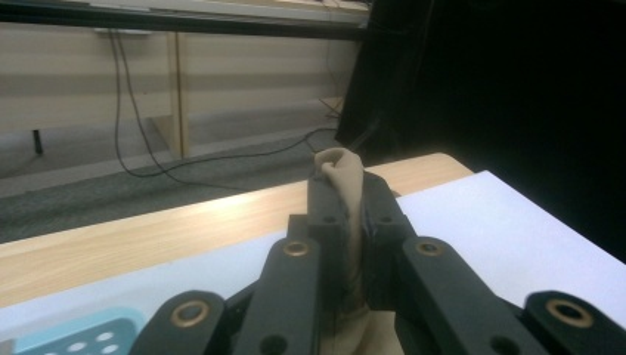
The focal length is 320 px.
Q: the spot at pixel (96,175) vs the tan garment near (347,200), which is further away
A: the spot at pixel (96,175)
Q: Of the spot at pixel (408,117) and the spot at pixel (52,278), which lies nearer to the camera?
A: the spot at pixel (52,278)
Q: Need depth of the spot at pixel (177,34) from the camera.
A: about 119.1 centimetres
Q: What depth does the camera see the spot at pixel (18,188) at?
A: about 117.0 centimetres
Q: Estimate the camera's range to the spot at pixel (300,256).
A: about 6.9 centimetres
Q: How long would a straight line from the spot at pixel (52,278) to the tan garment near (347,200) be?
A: about 36.7 centimetres
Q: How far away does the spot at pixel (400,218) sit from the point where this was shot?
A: about 8.2 centimetres
